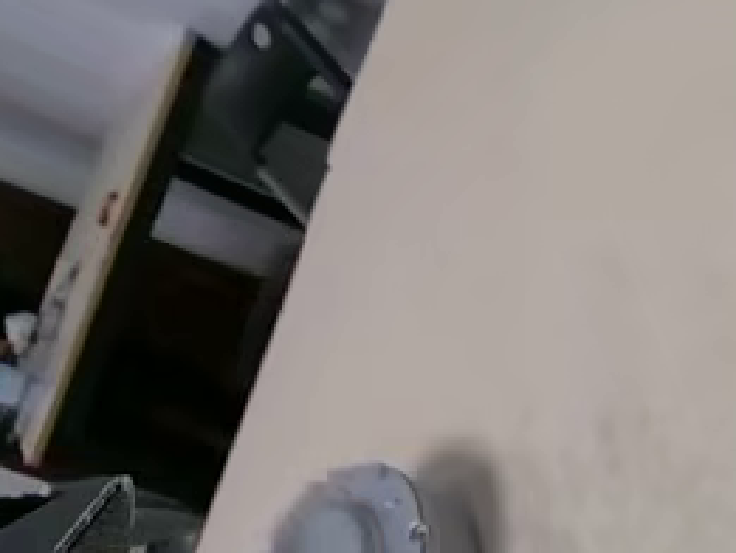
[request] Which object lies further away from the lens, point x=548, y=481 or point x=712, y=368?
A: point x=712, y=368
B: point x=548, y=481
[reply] B
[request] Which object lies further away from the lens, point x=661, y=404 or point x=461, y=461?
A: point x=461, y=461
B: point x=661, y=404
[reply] A
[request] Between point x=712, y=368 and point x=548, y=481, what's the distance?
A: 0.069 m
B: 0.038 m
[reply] A
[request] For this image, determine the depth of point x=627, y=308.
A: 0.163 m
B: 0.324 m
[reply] B
